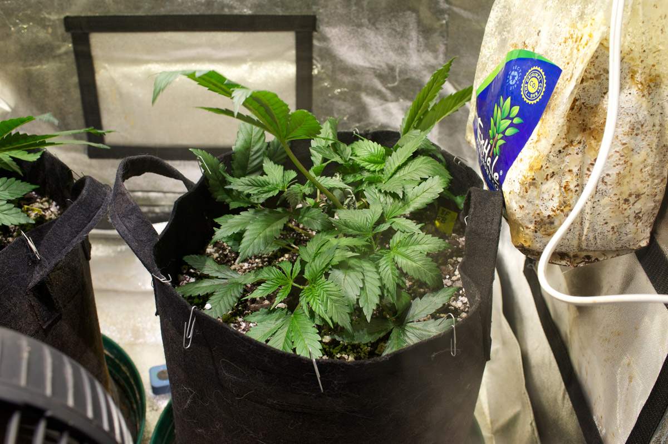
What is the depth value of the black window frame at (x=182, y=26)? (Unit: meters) Measured from the camera, the black window frame at (x=182, y=26) is 1.182 m away.
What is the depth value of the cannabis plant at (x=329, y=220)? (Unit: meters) Measured from the camera, the cannabis plant at (x=329, y=220) is 0.820 m away.
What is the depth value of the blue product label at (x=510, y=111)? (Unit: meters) Measured from the camera, the blue product label at (x=510, y=111) is 0.776 m away.
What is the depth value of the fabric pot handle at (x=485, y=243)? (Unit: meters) Measured from the camera, the fabric pot handle at (x=485, y=243) is 0.745 m away.
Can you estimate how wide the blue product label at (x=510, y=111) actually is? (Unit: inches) The physical width of the blue product label at (x=510, y=111) comes out to 2.7 in.
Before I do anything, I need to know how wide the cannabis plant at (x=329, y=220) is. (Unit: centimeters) The estimated width of the cannabis plant at (x=329, y=220) is 34.5 cm.
